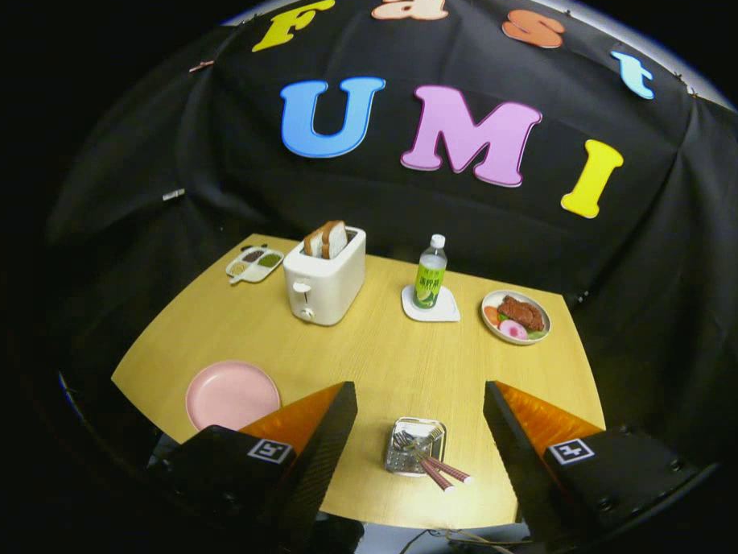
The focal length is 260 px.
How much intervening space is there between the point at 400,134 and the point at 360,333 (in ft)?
1.91

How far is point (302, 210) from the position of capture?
0.85 m

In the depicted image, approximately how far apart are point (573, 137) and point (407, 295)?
679 millimetres

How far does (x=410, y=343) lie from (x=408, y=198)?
457 millimetres

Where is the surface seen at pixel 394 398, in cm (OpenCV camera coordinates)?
(3.7, 24.7, 42.4)

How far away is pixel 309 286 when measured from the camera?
518 millimetres

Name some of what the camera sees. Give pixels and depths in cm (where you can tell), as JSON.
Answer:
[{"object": "wire holder", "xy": [413, 447]}, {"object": "bench", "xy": [379, 350], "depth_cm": 52.7}]

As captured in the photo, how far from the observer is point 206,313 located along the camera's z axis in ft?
2.02

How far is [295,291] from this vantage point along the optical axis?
51.9cm

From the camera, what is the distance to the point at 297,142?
687 millimetres

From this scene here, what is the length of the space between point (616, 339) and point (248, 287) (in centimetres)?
121.3

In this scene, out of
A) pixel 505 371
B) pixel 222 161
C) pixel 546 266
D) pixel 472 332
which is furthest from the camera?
pixel 222 161

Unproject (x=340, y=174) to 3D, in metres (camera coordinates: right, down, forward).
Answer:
(-0.099, -0.347, 0.732)

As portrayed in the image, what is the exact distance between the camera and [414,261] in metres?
0.85

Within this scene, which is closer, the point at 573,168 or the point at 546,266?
the point at 573,168

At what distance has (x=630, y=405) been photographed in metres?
0.43

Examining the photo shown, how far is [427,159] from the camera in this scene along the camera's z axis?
628 millimetres

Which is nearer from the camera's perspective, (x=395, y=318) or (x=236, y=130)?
(x=395, y=318)
